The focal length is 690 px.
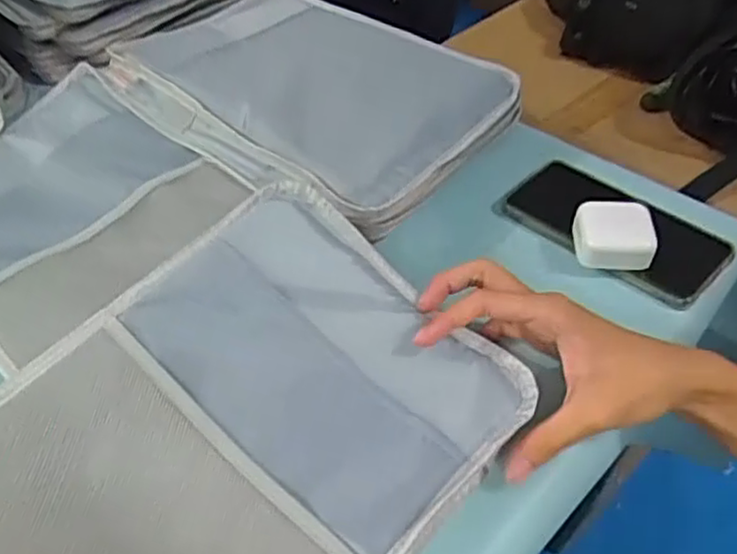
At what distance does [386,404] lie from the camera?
0.409m

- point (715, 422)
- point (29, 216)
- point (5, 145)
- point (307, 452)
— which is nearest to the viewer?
point (307, 452)

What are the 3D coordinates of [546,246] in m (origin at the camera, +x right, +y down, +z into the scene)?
(0.139, -0.023, 0.558)

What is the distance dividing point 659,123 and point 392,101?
0.318 m

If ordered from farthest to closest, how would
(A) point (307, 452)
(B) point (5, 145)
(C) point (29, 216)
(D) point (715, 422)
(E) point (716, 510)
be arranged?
(E) point (716, 510) > (B) point (5, 145) > (C) point (29, 216) > (D) point (715, 422) > (A) point (307, 452)

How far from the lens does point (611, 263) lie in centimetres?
52.5

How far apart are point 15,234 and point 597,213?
43.4 cm

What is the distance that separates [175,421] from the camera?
1.248ft

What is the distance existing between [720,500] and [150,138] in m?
1.036

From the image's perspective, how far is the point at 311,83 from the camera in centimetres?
59.8

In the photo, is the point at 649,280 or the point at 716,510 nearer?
the point at 649,280

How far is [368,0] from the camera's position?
114.8 centimetres

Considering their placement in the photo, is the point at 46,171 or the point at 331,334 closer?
the point at 331,334

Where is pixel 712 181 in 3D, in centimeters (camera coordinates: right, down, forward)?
(30.3, -8.3, 63.9)

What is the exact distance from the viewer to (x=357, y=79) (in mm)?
607

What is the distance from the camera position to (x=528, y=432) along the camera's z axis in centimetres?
41.0

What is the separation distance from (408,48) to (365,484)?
41.7 centimetres

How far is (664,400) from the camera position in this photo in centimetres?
41.2

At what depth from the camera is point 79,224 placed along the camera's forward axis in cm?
51.1

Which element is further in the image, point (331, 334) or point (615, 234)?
point (615, 234)

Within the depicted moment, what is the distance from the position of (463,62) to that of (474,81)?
32 mm

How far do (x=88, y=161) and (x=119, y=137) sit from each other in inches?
1.31

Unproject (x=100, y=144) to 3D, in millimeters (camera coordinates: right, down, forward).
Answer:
(-217, -107, 553)
